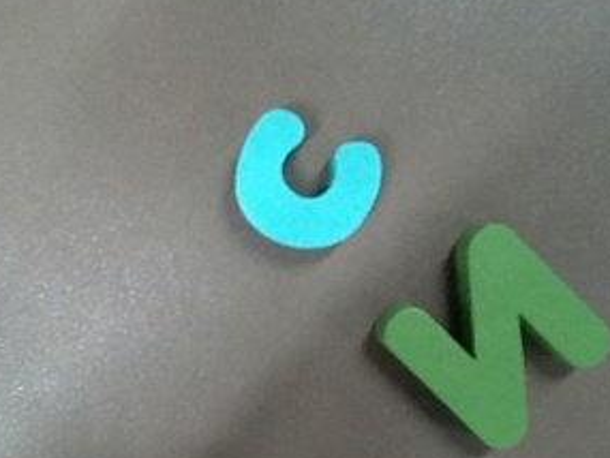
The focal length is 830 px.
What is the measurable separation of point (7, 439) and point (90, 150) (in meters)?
0.06

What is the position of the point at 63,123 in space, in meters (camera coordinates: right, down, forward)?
(-0.044, -0.019, 0.150)

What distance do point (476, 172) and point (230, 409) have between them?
0.205 ft

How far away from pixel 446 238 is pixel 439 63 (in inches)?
1.23

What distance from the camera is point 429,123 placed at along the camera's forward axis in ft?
0.50

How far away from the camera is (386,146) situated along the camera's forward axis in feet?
0.50

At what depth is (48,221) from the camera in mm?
150

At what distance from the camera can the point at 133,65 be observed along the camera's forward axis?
150 millimetres

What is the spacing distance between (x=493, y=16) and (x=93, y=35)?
7.2 centimetres

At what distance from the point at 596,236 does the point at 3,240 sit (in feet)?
0.35

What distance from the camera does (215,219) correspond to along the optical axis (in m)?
0.15

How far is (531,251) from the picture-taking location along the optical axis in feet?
0.50

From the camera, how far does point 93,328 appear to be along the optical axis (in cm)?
15.0

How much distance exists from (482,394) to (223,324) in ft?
0.16

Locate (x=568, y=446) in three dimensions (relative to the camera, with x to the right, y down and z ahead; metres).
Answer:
(0.049, 0.040, 0.154)

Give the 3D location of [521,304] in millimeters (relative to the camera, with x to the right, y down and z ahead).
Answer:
(37, 13, 147)

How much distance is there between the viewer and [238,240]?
0.496 feet

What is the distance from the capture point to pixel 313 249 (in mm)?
152
